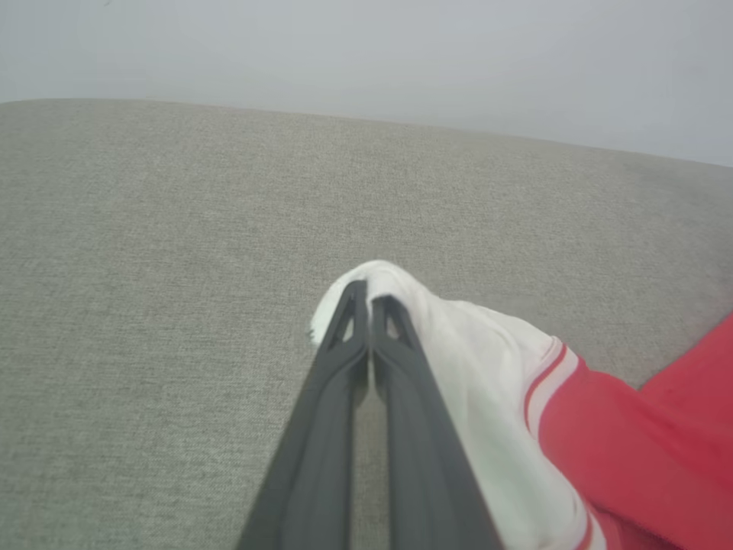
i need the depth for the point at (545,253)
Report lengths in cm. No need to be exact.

27 centimeters or so.

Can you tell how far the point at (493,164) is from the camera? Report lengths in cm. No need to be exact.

Approximately 36 centimeters.

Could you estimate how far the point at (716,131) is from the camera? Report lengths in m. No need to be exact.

Approximately 0.60 meters.

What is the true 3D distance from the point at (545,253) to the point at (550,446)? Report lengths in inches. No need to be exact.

~6 inches

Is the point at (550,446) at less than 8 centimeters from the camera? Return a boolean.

False

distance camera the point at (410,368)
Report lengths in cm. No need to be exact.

Around 8 centimeters.

